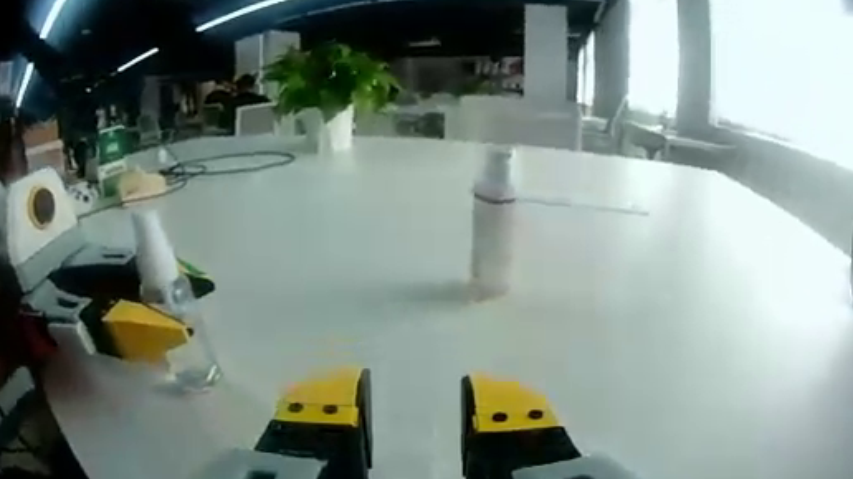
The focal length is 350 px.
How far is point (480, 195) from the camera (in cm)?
26.0
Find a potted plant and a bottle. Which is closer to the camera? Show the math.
Potted plant: at (331, 80), depth ≈ 82.4 cm
Bottle: at (496, 192), depth ≈ 25.1 cm
Depths: 25.1 < 82.4
Answer: bottle
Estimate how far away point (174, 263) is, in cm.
14.4
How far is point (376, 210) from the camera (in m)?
0.482
